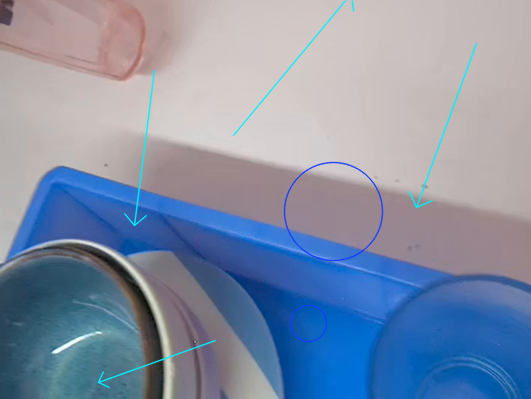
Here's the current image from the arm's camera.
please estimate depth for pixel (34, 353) 29.2 centimetres
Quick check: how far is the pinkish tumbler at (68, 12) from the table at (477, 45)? 32.2 centimetres
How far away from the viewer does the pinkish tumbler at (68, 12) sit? 42.6 centimetres
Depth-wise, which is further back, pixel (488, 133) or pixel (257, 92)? pixel (257, 92)
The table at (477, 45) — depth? 41.6 centimetres
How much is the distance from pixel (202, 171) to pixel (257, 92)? 8.1 centimetres
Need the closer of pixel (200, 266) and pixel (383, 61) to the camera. pixel (200, 266)
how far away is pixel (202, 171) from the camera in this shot 44.6 centimetres
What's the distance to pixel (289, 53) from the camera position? 46.8 centimetres
